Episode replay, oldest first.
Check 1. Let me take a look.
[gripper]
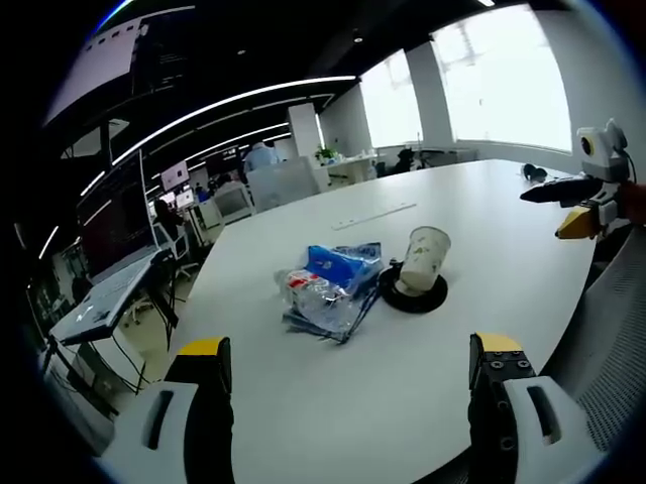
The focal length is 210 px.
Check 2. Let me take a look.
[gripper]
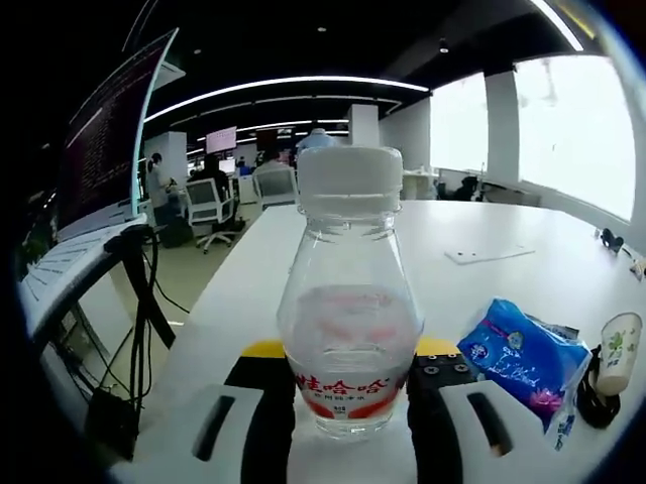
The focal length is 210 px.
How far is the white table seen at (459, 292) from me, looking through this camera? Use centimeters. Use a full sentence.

The white table seen at (459, 292) appears at a camera distance of 27.5 cm.

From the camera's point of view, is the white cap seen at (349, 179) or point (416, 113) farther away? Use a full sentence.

Comparing the white cap seen at (349, 179) and point (416, 113), the more distant object is point (416, 113).

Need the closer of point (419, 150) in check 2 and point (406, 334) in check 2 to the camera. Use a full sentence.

When point (419, 150) in check 2 and point (406, 334) in check 2 are compared by distance to the camera, the closer is point (406, 334) in check 2.

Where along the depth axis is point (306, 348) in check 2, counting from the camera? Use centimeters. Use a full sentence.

Relative to the camera, point (306, 348) in check 2 sits at a depth of 6.5 cm.

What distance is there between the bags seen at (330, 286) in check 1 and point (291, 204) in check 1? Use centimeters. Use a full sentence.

The distance separating the bags seen at (330, 286) in check 1 and point (291, 204) in check 1 is roughly 88.1 cm.

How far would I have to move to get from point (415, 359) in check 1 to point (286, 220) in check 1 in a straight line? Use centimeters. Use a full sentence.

Point (286, 220) in check 1 lies at a distance from point (415, 359) in check 1 of about 72.7 cm.

